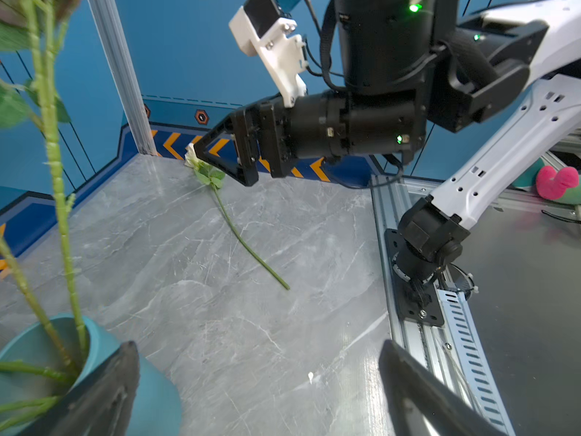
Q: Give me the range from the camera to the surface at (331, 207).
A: 25 inches
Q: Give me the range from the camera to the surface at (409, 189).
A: 28 inches
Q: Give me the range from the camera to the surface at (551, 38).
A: 9 inches
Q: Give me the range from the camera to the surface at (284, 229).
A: 22 inches
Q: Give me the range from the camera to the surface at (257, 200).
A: 25 inches
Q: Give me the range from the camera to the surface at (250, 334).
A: 16 inches
